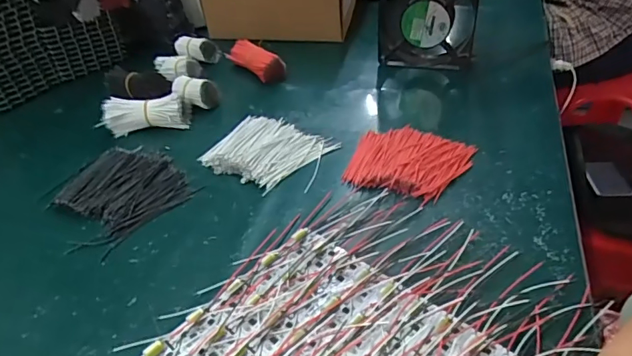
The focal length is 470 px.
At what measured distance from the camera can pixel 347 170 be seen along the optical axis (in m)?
0.459

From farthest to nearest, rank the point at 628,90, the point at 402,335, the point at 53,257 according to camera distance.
the point at 628,90, the point at 53,257, the point at 402,335

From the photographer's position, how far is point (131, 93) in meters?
0.567

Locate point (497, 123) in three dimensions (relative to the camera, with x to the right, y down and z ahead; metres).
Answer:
(0.198, -0.059, 0.513)

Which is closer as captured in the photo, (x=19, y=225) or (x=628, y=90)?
(x=19, y=225)

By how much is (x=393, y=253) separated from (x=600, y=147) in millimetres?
542

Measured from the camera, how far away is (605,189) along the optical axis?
2.270ft

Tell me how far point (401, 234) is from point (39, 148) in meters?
0.401

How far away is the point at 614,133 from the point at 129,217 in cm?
75.1

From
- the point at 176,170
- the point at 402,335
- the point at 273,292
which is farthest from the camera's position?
the point at 176,170

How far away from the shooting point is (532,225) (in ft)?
1.282

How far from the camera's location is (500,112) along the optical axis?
1.739ft

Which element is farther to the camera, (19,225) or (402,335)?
(19,225)

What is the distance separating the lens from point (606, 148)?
2.424ft

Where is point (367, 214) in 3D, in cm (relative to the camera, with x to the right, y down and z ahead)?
(4.4, 3.2, 41.0)

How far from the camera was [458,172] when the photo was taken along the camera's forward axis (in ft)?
1.466

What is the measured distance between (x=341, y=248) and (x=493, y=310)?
0.121 meters

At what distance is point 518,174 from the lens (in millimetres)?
443

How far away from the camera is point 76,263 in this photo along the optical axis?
383mm

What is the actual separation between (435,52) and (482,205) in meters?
0.273

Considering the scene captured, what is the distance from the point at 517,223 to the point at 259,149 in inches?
9.76

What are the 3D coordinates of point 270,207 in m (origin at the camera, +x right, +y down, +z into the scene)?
(-0.041, 0.027, 0.426)
